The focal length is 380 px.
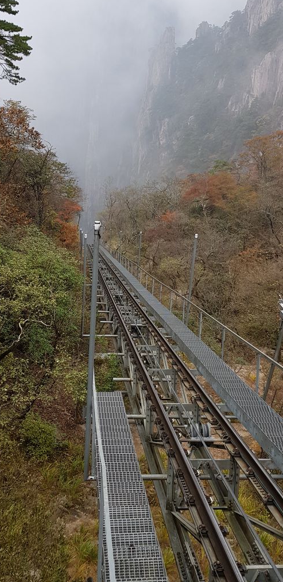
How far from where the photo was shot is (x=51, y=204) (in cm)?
2636

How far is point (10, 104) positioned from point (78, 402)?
18.3 meters

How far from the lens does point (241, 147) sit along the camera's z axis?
7008 cm

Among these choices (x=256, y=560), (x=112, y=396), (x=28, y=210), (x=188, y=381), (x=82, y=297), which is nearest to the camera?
(x=256, y=560)

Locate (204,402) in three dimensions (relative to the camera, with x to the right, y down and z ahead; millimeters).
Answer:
(1325, 2332, 7953)

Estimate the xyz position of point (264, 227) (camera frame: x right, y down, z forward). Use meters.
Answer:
(8.14, -4.22, 24.93)

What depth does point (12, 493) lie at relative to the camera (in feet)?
23.2

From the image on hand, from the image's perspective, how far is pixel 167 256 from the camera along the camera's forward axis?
87.2 feet

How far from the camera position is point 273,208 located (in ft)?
73.1

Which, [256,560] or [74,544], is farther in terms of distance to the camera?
[74,544]

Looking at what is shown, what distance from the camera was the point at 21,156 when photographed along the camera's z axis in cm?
2036

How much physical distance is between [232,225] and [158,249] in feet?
18.5

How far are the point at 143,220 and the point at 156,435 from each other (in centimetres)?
3149

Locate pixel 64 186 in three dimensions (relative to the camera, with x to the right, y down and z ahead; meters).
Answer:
(-5.36, -7.26, 26.20)

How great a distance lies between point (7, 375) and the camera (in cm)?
970

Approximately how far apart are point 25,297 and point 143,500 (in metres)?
7.06

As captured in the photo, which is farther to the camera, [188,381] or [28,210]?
[28,210]

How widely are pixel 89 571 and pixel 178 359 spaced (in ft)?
16.7

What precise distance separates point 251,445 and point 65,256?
10.3m

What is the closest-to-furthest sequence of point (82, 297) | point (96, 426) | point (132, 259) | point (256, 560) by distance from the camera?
point (256, 560) < point (96, 426) < point (82, 297) < point (132, 259)

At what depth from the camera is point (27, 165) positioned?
20.9 metres

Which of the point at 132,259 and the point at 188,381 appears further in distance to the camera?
the point at 132,259

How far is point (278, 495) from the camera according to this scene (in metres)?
5.23
